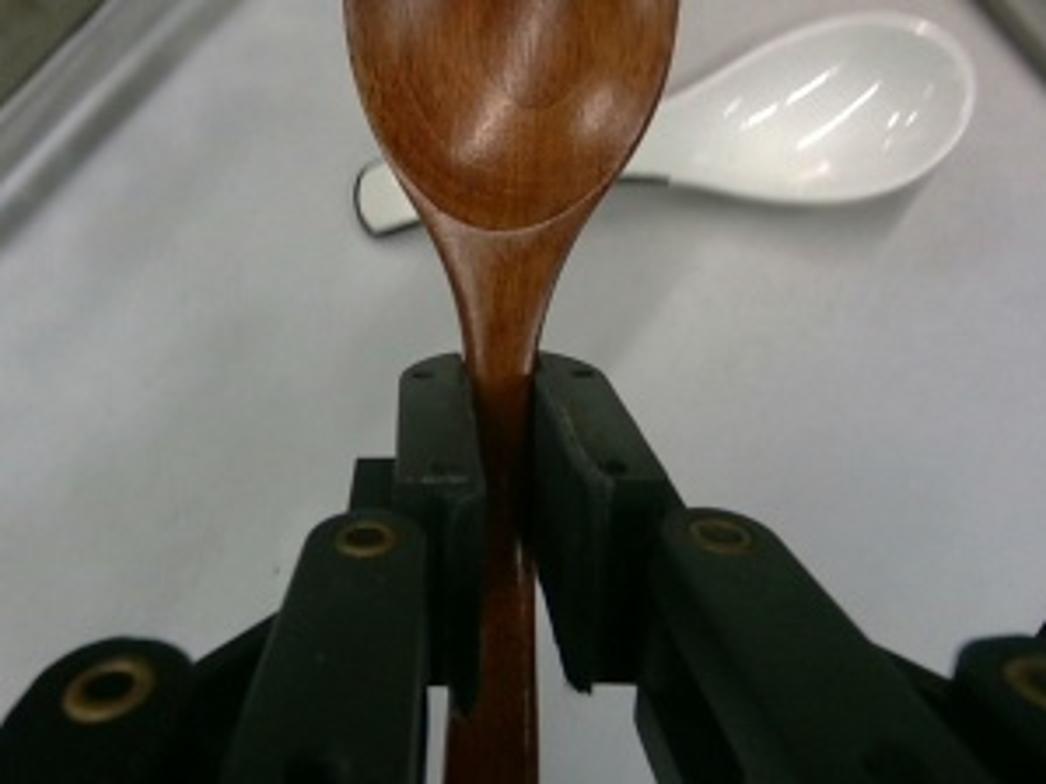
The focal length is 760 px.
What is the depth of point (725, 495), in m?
0.167
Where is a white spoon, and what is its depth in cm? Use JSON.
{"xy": [827, 117], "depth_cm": 18.0}
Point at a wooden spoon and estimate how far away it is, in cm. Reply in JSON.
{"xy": [512, 36], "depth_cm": 7.9}
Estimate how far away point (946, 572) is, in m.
0.168
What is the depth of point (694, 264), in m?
0.176
